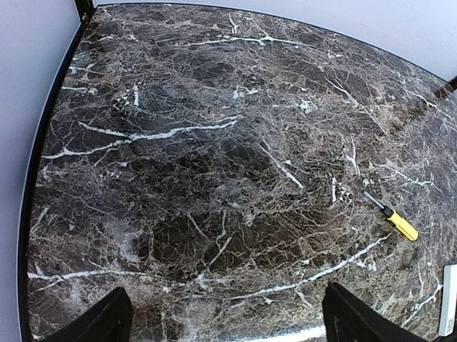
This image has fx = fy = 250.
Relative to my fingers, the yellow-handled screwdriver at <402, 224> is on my right.
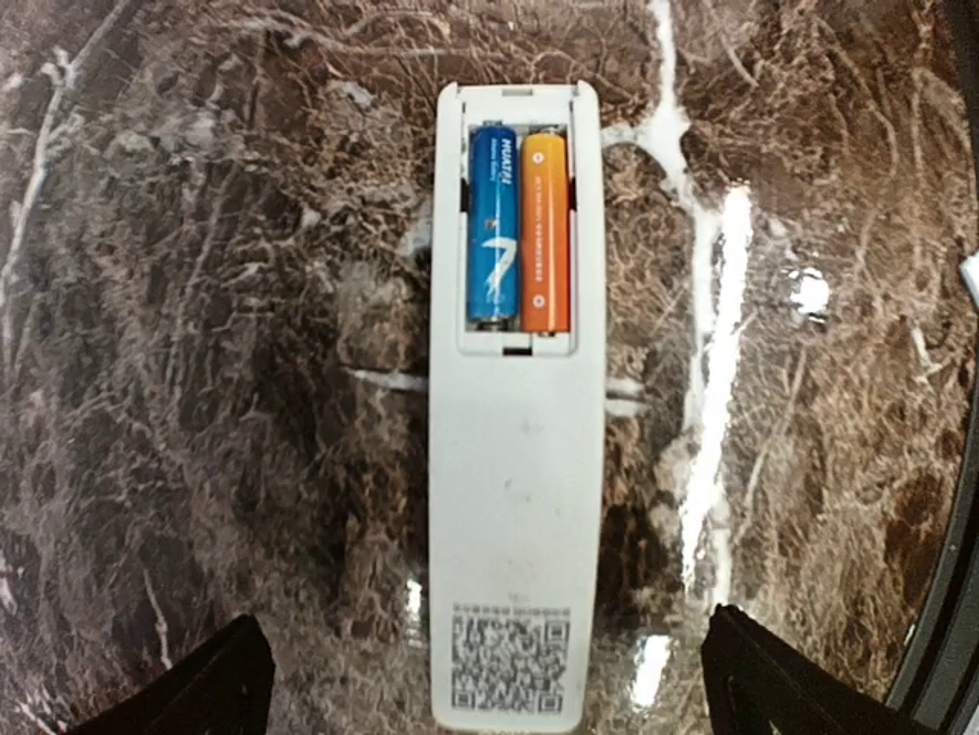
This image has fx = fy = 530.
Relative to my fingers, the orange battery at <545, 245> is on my right.
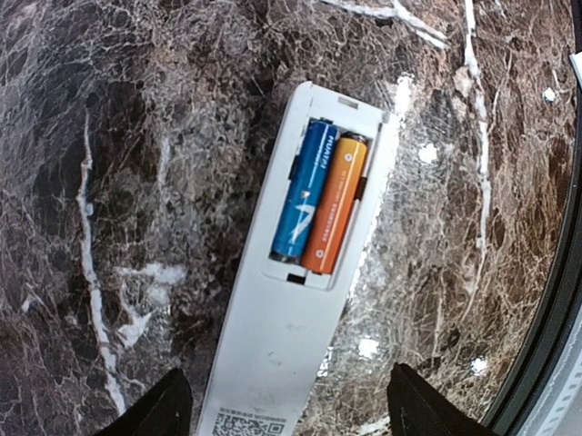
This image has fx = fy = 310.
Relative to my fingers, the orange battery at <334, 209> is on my right.
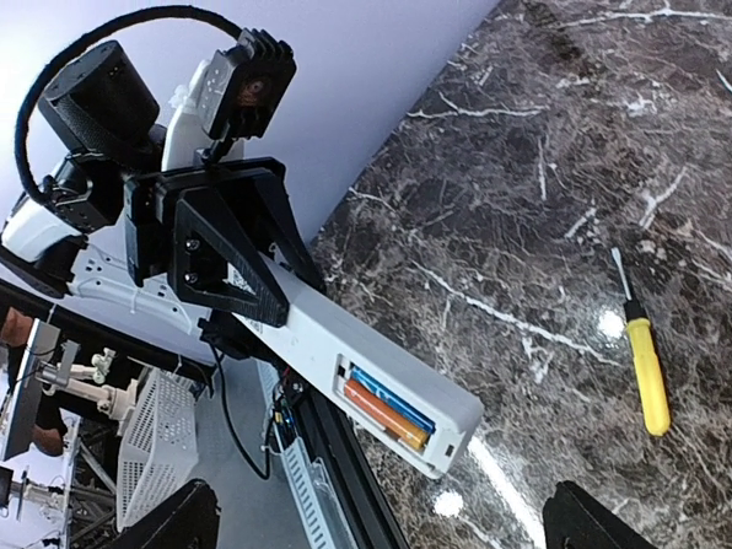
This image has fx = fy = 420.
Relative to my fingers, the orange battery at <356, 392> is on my left.
